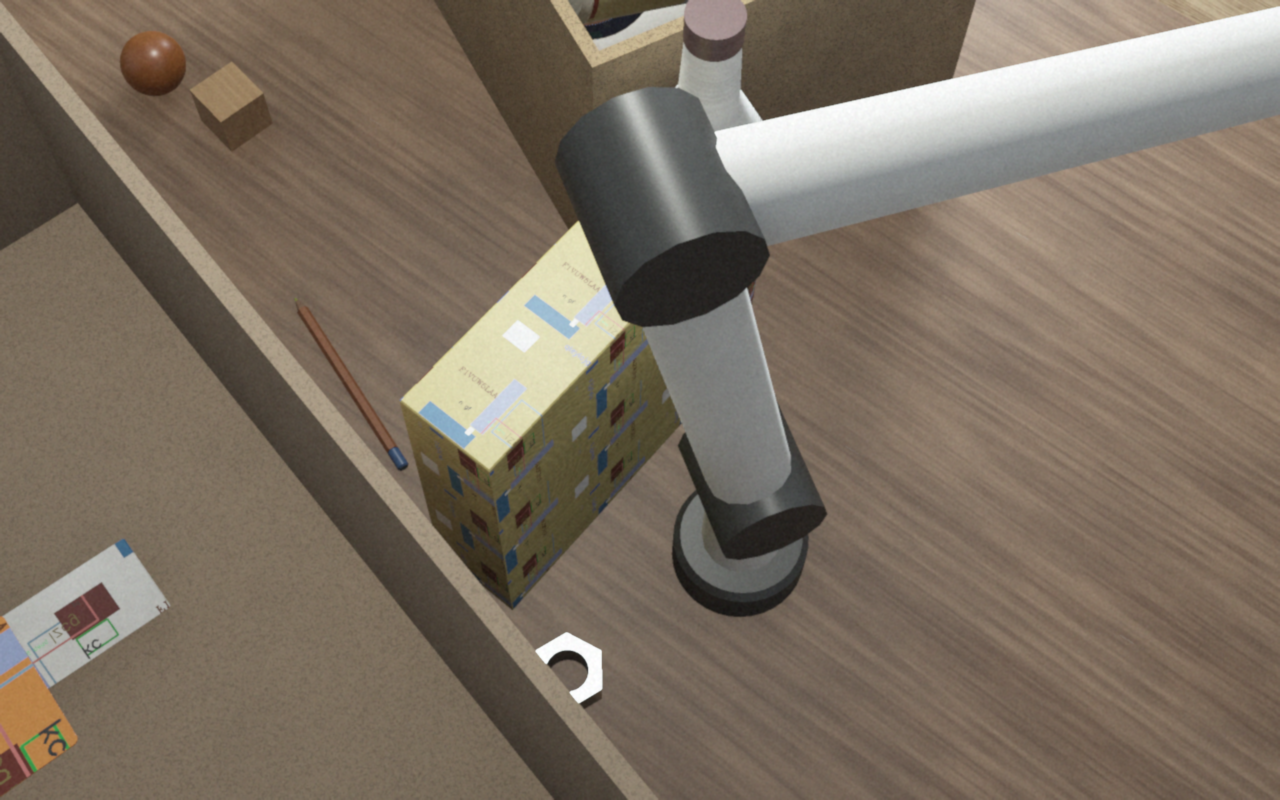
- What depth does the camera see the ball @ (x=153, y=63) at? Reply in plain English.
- The camera's distance to the ball @ (x=153, y=63) comes out to 43.6 inches.
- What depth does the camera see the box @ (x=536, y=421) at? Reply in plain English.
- The camera's distance to the box @ (x=536, y=421) comes out to 32.1 inches.
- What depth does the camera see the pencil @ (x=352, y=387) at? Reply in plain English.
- The camera's distance to the pencil @ (x=352, y=387) comes out to 41.0 inches.
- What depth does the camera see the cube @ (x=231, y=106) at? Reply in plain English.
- The camera's distance to the cube @ (x=231, y=106) comes out to 43.2 inches.
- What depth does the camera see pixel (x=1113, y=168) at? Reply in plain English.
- The camera's distance to pixel (x=1113, y=168) comes out to 44.4 inches.
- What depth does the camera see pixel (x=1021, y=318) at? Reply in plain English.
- The camera's distance to pixel (x=1021, y=318) comes out to 42.4 inches.
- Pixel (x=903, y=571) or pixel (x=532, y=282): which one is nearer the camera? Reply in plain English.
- Of pixel (x=903, y=571) and pixel (x=532, y=282), nearest the camera position is pixel (x=532, y=282).
